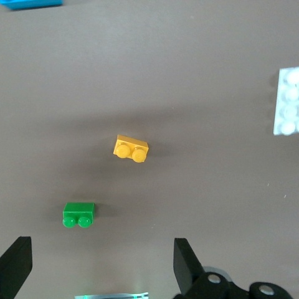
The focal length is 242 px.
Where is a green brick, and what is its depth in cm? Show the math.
Pixel: (78, 215)
Opposite edges: (63, 215), (94, 215)
Size in pixels = 94 - 63 = 31 px
Real size ≈ 6.5 cm
Distance = focal length × real size / size in pixels = 242 × 6.5 / 31 = 50.7 cm
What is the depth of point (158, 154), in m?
0.503
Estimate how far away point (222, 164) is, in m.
0.512
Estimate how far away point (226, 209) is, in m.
0.548
